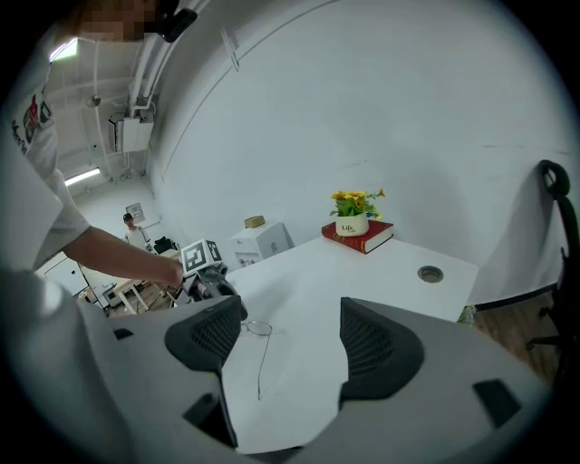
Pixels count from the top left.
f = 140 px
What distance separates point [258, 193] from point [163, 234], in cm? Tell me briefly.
Looks like 514.9 cm.
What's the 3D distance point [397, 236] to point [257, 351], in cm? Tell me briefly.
Around 79.8 cm.
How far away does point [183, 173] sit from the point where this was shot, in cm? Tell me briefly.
163.8 cm or so.
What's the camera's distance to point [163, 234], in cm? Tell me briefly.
Estimated at 392.0 cm.
